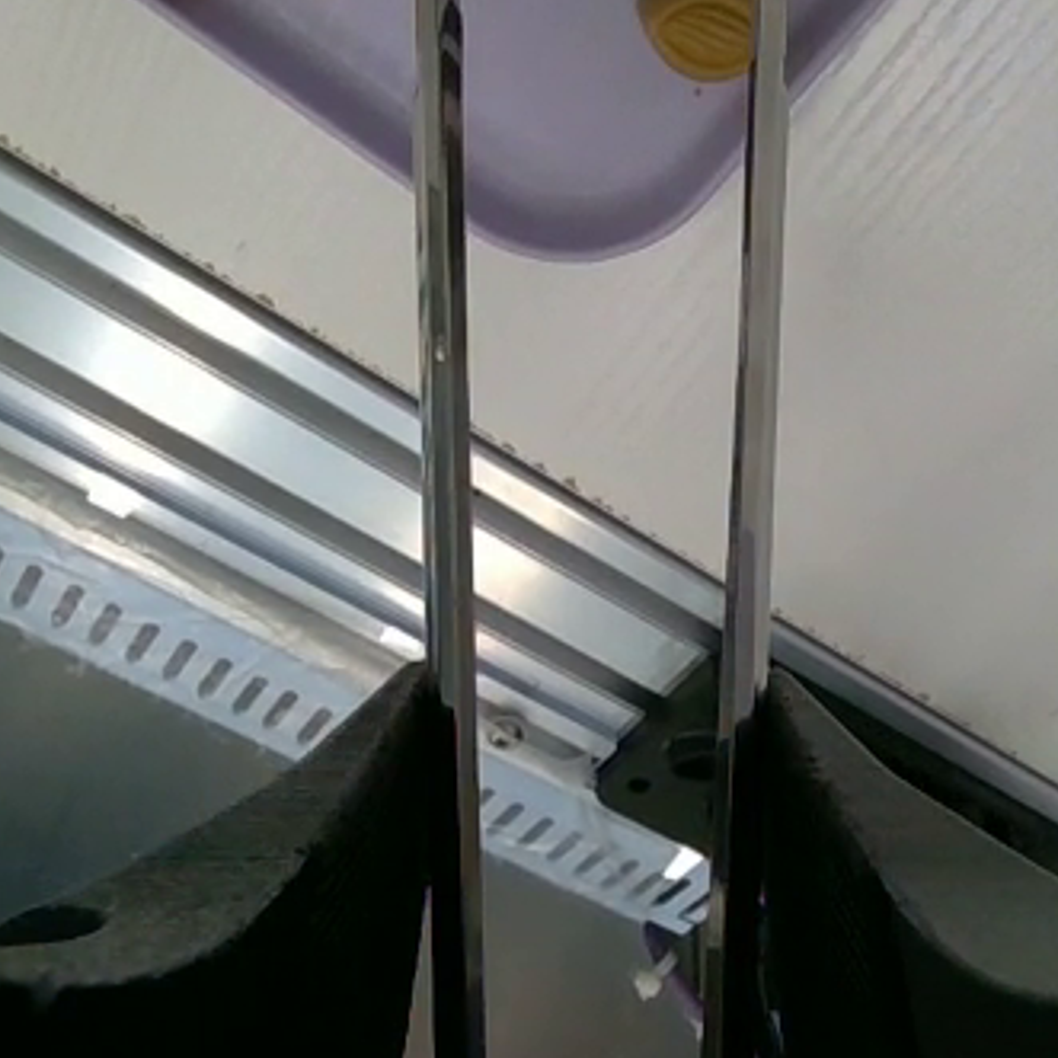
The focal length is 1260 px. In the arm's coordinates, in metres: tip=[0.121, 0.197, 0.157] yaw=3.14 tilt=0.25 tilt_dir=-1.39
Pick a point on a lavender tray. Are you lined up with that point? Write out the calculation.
Lavender tray: pixel (596, 148)
Where the gripper would land: (637, 234)
Offset right in the picture ≈ -0.009 m
Offset up in the picture ≈ 0.015 m
Picture right, in the arm's axes = (cos(yaw), sin(yaw)) = (cos(3.14), sin(3.14)) = (-1.000, 0.002)
Picture up, in the arm's axes = (-sin(yaw), cos(yaw)) = (-0.002, -1.000)
Move = offset right × picture right + offset up × picture up = -0.009 × (-1.000, 0.002) + 0.015 × (-0.002, -1.000) = (0.009, -0.015) m
Goal = tip + move = (0.121, 0.197) + (0.009, -0.015) = (0.130, 0.182) m
Distance to move = √(0.009² + (-0.015)²) = 0.017 m
Lined up (within 0.02 m)? 0.017 < 0.02, so yes
